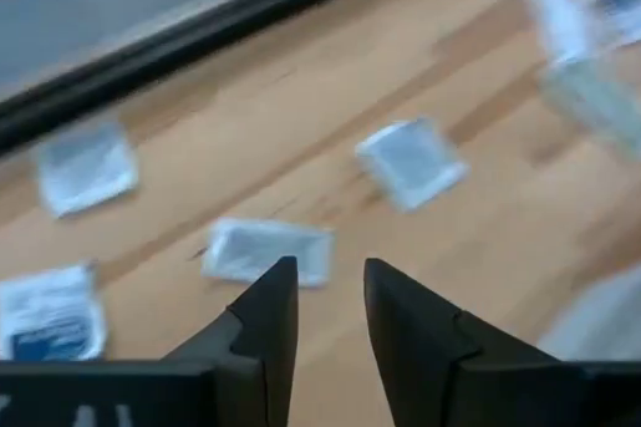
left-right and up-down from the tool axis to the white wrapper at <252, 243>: 1.4 inches to the left, then 1.4 inches down
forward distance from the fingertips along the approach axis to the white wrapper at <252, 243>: 4.1 inches
